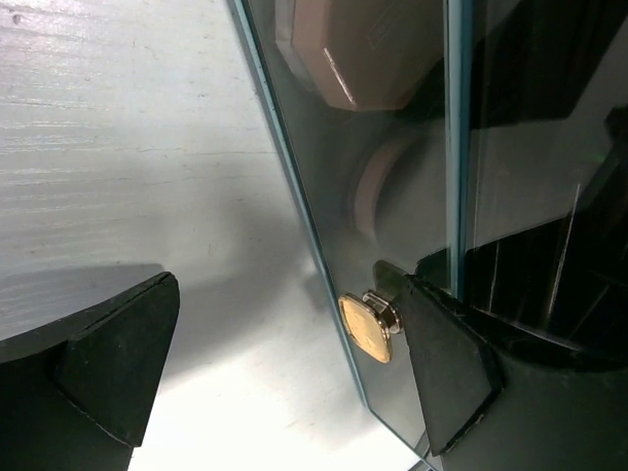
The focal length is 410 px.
<question>Please determine whether the spot at pixel x=351, y=191 is closer to the camera than the spot at pixel x=90, y=368.</question>
<answer>no</answer>
<question>The spot at pixel x=22, y=363 is how far from the camera?</question>
<answer>6.7 centimeters</answer>
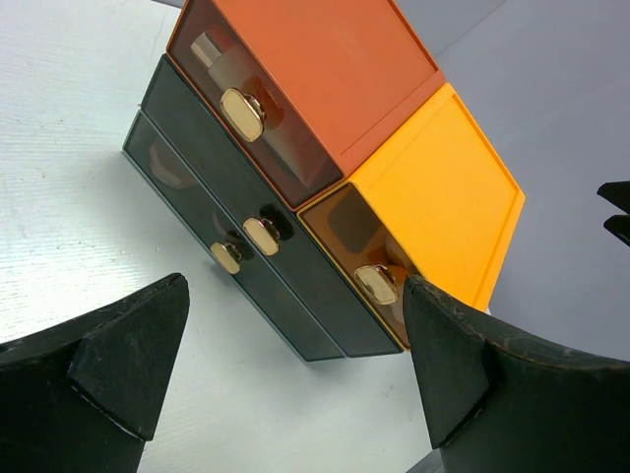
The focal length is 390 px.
<question>Please determine whether the spot at pixel x=549, y=228 is closer to the camera than the spot at pixel x=374, y=228.</question>
<answer>no</answer>
<question>The spot at pixel x=128, y=101 is how far from the camera?</question>
<answer>44.9 centimeters</answer>
